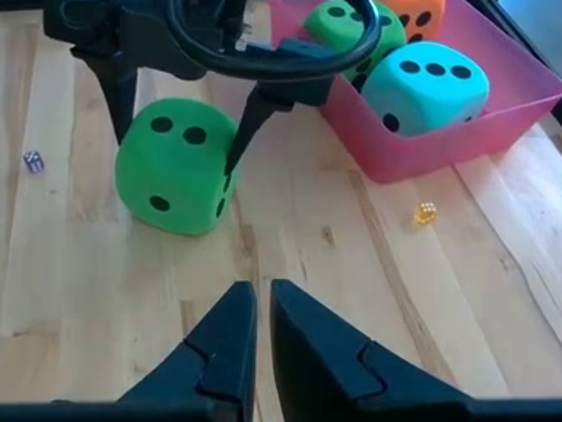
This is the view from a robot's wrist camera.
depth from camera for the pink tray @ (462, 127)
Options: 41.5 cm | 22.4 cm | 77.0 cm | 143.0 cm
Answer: 41.5 cm
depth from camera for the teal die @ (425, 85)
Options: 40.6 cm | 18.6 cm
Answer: 40.6 cm
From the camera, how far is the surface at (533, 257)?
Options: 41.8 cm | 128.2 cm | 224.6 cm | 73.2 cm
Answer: 41.8 cm
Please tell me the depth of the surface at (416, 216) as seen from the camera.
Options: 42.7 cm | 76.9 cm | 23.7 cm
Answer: 42.7 cm
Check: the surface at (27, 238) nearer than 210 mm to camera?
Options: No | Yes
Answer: No
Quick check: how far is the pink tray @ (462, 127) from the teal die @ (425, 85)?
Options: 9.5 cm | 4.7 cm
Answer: 4.7 cm
